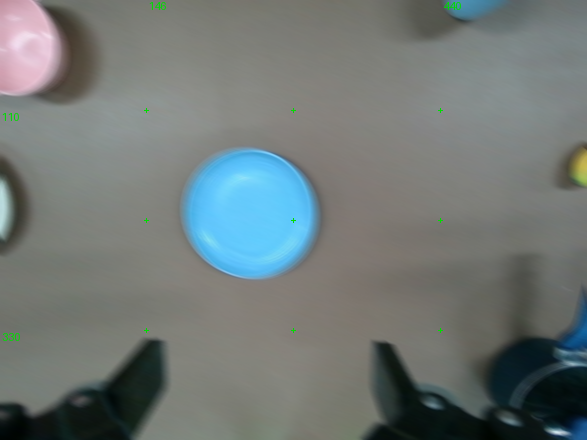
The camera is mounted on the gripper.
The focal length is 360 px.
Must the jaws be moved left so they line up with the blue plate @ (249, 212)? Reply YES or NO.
YES
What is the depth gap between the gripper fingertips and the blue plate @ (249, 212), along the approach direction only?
40.1cm
